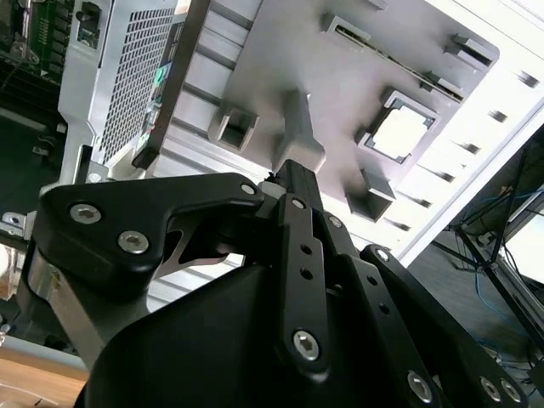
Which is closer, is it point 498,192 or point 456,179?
point 456,179

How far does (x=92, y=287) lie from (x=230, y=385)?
0.036 meters

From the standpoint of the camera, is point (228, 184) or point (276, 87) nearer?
point (228, 184)

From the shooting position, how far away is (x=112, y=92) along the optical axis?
202 millimetres

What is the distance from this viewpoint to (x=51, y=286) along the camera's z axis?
0.076 m

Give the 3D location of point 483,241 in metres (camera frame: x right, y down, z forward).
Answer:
(0.885, 0.164, 1.391)

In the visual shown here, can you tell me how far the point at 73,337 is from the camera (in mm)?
71

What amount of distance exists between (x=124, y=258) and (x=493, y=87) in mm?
383

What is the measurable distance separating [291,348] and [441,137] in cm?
36.1

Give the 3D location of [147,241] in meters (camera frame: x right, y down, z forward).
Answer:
(-0.027, 0.009, 0.074)

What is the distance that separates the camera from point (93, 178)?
223mm

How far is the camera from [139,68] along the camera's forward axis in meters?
0.233

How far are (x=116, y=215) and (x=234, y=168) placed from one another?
0.316m

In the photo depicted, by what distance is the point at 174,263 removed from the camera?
0.330ft

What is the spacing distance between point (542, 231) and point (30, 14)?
158.3 cm

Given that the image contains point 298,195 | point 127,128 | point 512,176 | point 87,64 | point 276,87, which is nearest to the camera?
point 298,195

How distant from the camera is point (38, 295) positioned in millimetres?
80

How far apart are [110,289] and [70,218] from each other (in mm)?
17

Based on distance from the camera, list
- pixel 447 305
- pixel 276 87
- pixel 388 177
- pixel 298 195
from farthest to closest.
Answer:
1. pixel 447 305
2. pixel 388 177
3. pixel 276 87
4. pixel 298 195

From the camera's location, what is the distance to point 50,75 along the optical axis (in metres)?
0.319

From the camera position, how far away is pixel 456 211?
40.8cm

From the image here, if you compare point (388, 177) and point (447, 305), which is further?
point (447, 305)

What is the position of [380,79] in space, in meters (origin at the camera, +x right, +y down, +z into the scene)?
(0.106, -0.119, 0.324)
